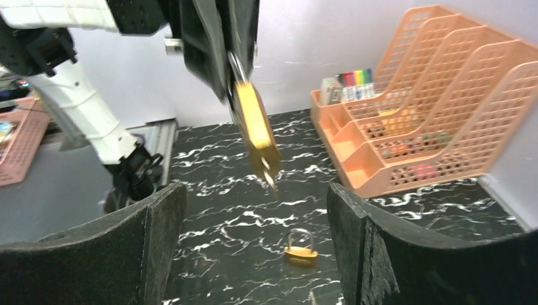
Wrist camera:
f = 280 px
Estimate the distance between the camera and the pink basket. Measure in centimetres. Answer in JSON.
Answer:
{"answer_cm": 82.9}
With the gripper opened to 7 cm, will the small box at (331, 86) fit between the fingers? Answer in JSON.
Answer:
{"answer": true}
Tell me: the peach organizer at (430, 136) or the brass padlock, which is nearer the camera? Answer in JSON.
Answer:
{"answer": "brass padlock"}
